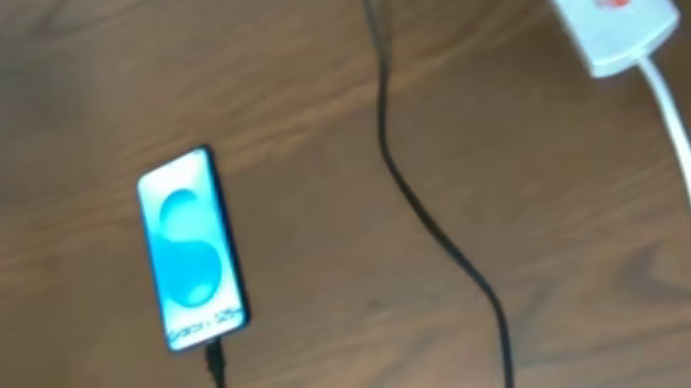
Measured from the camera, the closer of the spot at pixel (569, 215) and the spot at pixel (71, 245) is the spot at pixel (569, 215).
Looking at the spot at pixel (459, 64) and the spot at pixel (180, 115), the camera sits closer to the spot at pixel (459, 64).
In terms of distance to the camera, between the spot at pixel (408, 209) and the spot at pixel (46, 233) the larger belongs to the spot at pixel (46, 233).
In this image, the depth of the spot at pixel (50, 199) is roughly 60.9 cm.
